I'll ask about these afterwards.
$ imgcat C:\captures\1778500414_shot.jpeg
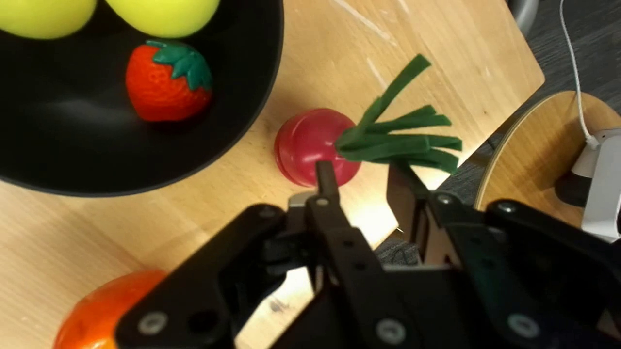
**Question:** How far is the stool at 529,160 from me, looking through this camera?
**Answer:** 503 millimetres

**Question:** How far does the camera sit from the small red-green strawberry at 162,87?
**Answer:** 196 millimetres

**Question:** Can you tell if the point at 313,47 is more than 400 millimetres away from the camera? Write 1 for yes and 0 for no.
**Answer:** 0

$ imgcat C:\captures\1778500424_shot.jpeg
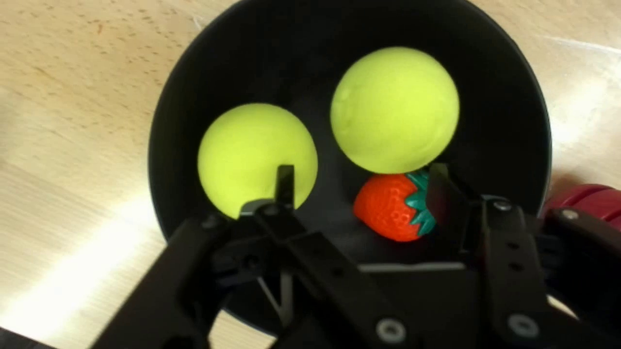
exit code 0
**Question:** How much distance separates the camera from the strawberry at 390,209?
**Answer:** 192 millimetres

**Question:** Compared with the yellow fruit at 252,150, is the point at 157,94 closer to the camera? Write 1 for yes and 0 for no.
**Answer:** 0

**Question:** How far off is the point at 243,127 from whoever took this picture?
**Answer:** 156 millimetres

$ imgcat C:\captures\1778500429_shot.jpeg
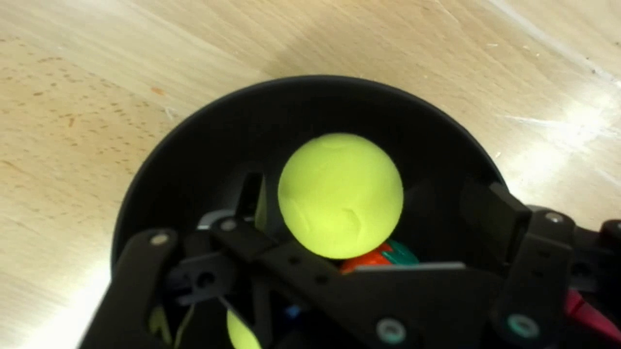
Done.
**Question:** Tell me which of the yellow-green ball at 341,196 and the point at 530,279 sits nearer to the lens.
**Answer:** the point at 530,279

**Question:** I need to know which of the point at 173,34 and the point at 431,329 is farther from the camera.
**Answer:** the point at 173,34

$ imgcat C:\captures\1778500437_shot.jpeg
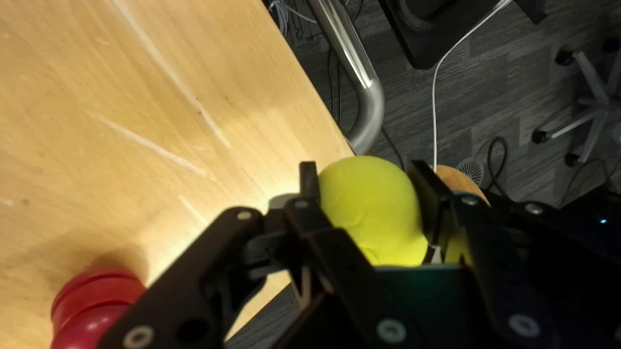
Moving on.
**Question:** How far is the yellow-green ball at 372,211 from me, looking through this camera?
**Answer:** 140 millimetres

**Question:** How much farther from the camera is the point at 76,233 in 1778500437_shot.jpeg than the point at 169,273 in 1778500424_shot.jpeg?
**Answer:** 125 millimetres

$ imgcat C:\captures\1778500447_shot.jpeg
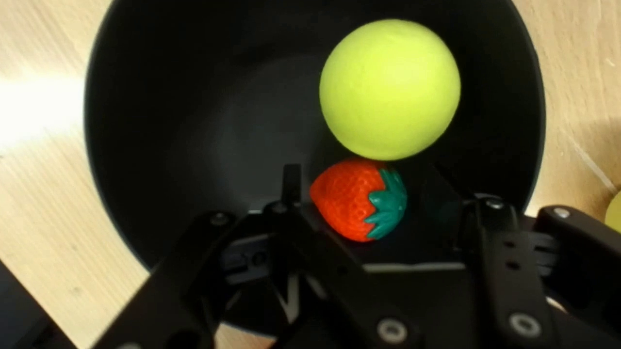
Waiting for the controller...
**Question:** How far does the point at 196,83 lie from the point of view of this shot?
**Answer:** 181 millimetres

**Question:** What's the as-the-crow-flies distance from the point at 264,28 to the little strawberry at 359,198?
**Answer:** 98 millimetres

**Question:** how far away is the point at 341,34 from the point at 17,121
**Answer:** 188 millimetres

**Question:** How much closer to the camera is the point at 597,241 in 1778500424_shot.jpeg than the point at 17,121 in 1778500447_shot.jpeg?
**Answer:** 102 millimetres

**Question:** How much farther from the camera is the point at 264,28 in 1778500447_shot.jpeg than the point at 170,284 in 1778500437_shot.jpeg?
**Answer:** 93 millimetres

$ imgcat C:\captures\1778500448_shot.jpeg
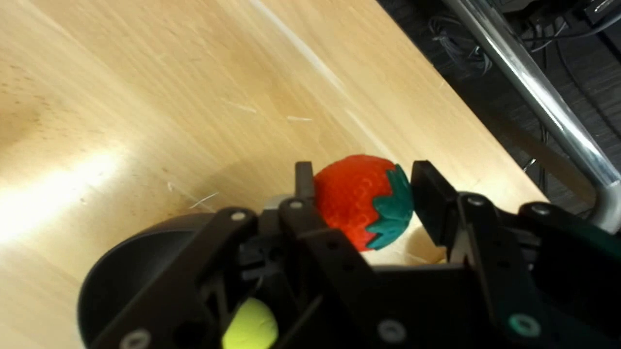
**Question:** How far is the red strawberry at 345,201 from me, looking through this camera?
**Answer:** 145 millimetres

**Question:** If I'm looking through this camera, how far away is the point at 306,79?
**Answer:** 259 millimetres

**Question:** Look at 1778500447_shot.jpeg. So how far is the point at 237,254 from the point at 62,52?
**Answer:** 169 millimetres

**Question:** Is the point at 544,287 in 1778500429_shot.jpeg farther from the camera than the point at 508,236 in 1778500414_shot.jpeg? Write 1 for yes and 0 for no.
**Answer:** 0

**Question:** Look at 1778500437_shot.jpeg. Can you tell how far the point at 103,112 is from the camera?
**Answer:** 204 millimetres

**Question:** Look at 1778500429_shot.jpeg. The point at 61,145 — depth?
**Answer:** 195 millimetres

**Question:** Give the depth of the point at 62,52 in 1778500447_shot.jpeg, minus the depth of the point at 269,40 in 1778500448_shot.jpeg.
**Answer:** -59 millimetres

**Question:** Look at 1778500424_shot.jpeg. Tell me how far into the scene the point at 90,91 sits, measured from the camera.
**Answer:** 202 millimetres

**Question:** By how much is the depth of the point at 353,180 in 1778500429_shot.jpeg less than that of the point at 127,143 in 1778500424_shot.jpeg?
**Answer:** 61 millimetres

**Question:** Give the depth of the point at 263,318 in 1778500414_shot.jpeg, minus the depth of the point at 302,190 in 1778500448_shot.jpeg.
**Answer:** 154 millimetres

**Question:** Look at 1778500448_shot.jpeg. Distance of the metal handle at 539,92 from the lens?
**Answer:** 307 millimetres

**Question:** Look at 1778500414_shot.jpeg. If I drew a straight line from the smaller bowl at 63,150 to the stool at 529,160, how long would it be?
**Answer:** 540 millimetres

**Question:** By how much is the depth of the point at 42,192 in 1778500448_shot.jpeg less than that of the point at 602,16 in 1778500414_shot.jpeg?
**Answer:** 1155 millimetres

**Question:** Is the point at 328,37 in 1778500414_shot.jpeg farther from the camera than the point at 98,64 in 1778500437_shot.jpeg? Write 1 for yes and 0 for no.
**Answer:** 1

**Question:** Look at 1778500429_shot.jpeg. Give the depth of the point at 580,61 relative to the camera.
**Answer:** 198 millimetres

